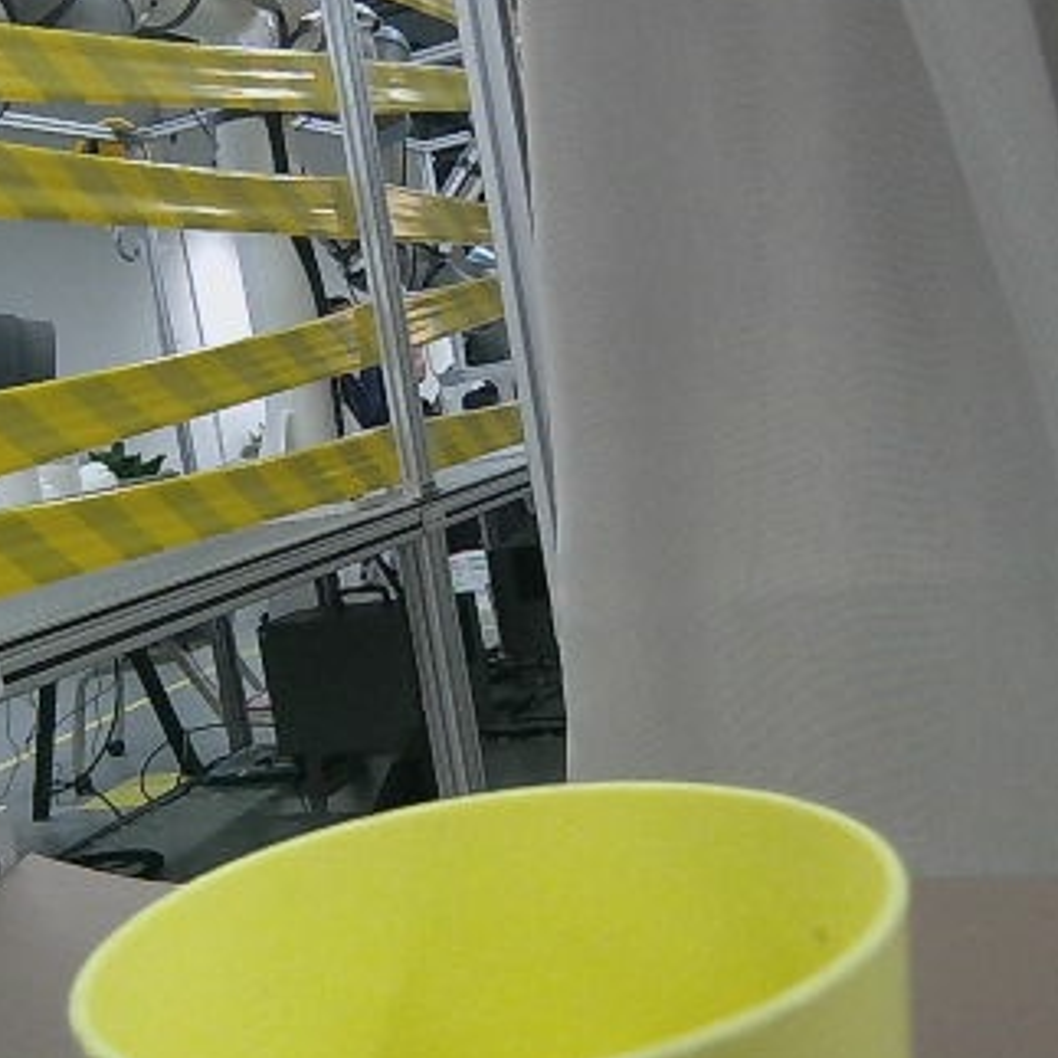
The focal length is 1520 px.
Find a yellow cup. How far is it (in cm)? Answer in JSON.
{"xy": [565, 1033], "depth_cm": 16.5}
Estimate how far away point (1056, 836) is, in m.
0.860
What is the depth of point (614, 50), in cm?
94.5
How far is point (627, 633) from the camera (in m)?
0.961
